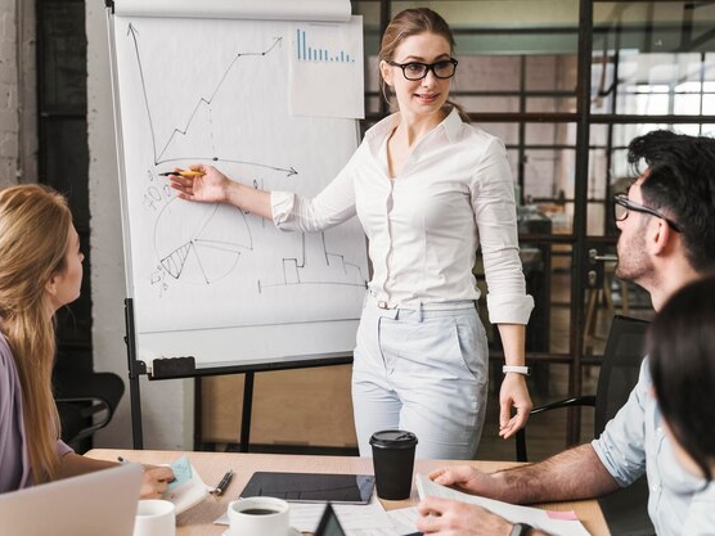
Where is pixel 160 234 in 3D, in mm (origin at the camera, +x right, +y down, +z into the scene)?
(-503, -85, 2180)

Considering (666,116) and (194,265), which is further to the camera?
(666,116)

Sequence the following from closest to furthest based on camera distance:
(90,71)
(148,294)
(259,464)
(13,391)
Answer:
(13,391) < (259,464) < (148,294) < (90,71)

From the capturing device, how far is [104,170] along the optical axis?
3129 mm

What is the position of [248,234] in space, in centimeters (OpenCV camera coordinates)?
(-28, -9, 224)

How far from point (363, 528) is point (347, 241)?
3.75 ft

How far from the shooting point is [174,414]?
3268 mm

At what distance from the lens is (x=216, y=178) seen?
2197 mm

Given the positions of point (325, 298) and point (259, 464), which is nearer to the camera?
point (259, 464)

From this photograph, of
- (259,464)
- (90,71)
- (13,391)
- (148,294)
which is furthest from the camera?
(90,71)

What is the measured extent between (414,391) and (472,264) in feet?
1.05

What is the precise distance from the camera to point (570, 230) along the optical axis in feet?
10.7

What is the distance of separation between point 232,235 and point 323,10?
644mm

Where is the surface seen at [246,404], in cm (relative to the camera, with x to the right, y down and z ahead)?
(-31, 38, 236)

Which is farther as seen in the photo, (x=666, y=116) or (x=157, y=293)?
(x=666, y=116)

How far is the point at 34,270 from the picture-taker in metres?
1.36

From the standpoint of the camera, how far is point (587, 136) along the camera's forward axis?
320cm

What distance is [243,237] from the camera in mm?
2236

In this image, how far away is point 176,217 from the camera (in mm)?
2189

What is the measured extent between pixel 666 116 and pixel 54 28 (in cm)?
242

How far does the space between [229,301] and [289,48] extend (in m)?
0.69

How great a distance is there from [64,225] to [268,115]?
3.11 feet

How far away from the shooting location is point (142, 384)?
10.7ft
